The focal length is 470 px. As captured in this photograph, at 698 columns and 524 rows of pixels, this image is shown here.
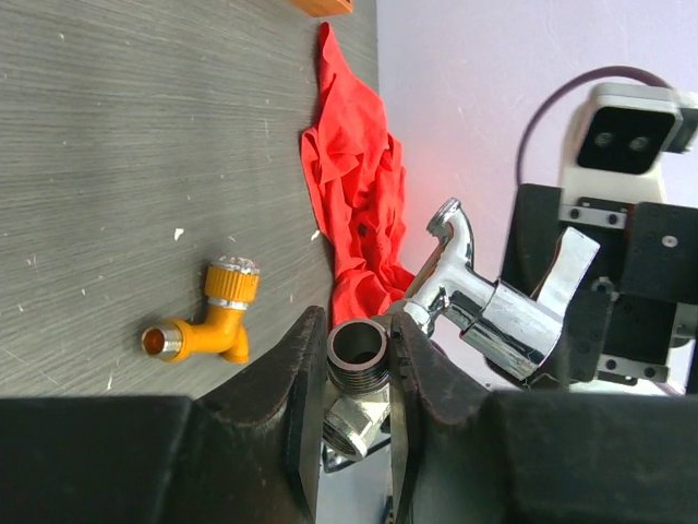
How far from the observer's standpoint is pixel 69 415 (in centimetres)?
3.4

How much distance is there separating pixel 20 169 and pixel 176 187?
0.11 meters

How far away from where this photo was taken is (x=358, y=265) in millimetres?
617

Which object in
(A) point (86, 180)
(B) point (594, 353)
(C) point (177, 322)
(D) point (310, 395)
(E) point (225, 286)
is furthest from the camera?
(E) point (225, 286)

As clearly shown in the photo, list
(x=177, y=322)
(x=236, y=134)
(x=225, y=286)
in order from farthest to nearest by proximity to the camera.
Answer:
(x=236, y=134) > (x=225, y=286) > (x=177, y=322)

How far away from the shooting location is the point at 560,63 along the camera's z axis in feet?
2.25

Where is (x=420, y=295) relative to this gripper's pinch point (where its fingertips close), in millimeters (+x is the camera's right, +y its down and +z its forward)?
(26, -6, 33)

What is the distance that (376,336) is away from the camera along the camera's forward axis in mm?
138

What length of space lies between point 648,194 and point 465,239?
0.13m

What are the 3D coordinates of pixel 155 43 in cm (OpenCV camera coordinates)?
(-12.2, -13.8, 30.0)

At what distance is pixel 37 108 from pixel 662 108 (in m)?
0.30

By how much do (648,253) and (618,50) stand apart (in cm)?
56.6

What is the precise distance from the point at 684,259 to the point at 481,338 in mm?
128

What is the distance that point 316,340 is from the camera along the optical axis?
0.400ft

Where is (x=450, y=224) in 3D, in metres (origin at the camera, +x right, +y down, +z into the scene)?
(0.043, -0.016, 0.196)

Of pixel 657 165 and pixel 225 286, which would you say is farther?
pixel 225 286

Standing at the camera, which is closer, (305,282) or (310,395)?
(310,395)

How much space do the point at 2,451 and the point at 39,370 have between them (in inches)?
9.50

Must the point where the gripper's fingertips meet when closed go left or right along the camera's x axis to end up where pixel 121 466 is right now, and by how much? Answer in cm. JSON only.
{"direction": "left", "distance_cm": 1.7}

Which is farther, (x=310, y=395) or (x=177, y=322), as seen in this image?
(x=177, y=322)

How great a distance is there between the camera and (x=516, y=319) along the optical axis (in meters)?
0.18

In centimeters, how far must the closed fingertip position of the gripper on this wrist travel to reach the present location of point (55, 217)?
17.9

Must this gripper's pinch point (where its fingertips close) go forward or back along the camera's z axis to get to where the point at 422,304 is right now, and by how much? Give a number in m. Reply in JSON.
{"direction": "forward", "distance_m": 0.031}

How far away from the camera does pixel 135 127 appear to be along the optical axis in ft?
0.94

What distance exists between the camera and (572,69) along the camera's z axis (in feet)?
2.24

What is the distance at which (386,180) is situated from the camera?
65.7 centimetres

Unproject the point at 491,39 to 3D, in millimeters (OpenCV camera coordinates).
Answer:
(216, -336, 706)
